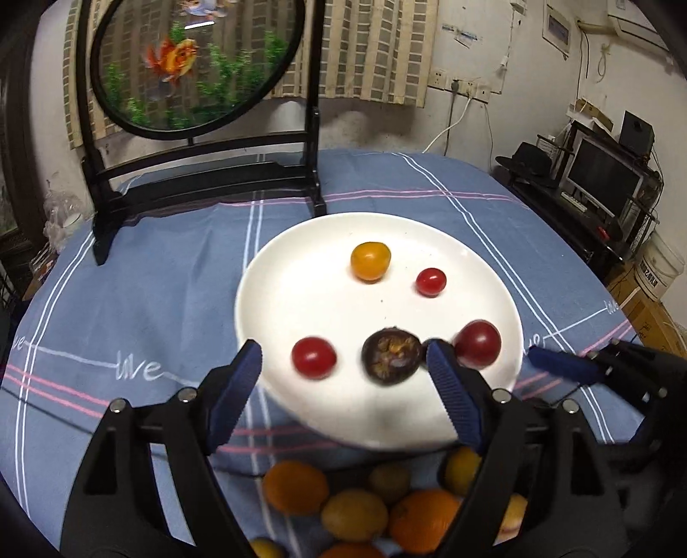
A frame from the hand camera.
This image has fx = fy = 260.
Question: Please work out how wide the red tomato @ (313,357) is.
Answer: Around 31 millimetres

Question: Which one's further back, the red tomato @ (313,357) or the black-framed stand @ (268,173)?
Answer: The black-framed stand

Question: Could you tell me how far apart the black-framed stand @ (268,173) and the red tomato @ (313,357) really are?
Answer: Around 281 millimetres

